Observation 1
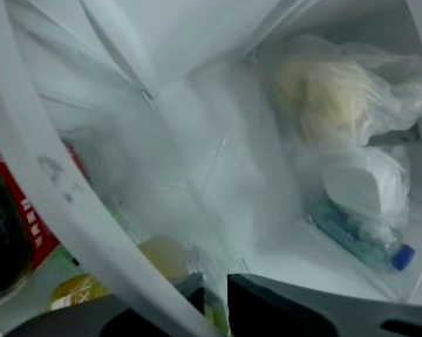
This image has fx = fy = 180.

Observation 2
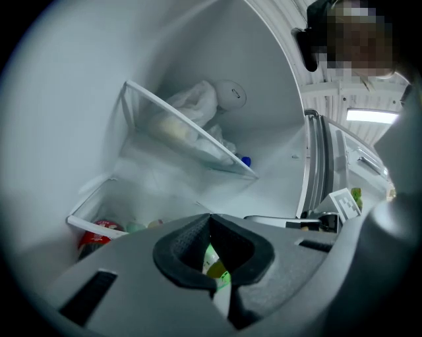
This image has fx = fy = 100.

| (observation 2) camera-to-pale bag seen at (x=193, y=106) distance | 27.0 centimeters |
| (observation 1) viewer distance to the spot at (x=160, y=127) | 31.3 centimeters |
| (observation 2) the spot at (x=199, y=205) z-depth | 49.2 centimeters |
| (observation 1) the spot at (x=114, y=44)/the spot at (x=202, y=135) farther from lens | The spot at (x=202, y=135) |
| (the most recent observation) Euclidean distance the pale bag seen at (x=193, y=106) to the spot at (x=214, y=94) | 7.5 centimeters |
